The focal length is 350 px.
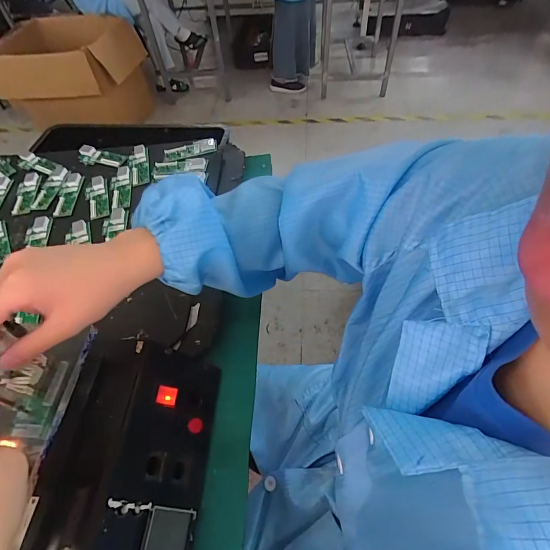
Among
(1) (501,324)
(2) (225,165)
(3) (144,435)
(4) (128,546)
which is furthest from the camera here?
(2) (225,165)

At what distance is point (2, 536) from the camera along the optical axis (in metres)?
0.180

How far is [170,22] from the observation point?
2194 mm

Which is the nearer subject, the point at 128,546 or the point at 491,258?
the point at 491,258

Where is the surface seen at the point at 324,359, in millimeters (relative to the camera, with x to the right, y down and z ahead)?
(183, 313, 1302)

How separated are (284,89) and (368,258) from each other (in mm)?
2351

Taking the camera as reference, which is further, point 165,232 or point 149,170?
point 149,170

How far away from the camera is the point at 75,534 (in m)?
0.268

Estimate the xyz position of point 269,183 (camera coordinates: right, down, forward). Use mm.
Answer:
(-5, -98, 378)

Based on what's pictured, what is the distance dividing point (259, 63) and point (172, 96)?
65.7 cm

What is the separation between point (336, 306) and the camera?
4.206 feet

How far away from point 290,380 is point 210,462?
0.259 meters

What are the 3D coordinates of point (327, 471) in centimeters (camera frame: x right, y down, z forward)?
(7.5, 27.9, 50.0)

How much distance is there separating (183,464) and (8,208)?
1.818 feet

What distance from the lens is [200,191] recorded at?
0.306 meters

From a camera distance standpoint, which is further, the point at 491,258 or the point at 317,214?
the point at 317,214

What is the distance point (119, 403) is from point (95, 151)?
528 millimetres

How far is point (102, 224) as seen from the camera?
56.3cm

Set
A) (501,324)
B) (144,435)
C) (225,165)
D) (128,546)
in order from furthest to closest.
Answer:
(225,165) > (144,435) > (128,546) > (501,324)

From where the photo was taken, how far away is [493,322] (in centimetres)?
19.3

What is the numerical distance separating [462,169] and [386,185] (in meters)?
0.056

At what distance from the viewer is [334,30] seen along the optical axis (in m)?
2.421

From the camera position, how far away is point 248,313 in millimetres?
459
